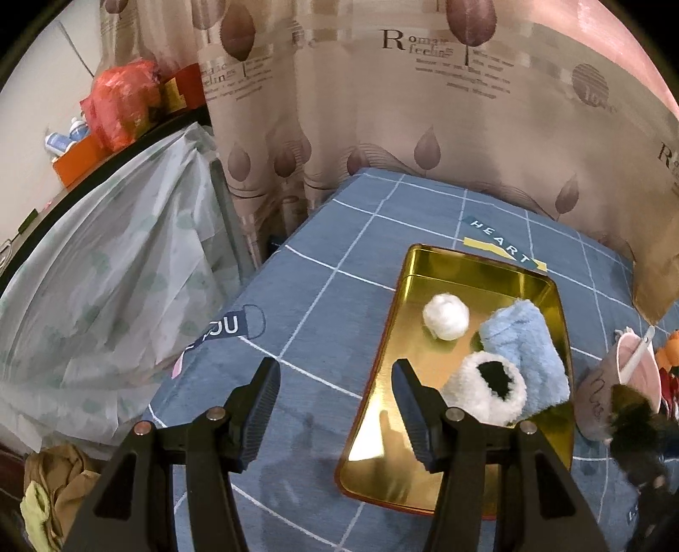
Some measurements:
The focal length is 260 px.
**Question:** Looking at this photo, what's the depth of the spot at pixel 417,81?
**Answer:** 311 mm

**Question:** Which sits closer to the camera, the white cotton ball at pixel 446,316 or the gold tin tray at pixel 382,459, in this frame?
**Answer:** the gold tin tray

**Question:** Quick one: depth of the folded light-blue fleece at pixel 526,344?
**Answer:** 181 mm

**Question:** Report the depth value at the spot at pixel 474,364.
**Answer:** 166 mm

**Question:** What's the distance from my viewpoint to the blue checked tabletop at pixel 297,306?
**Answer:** 277 mm

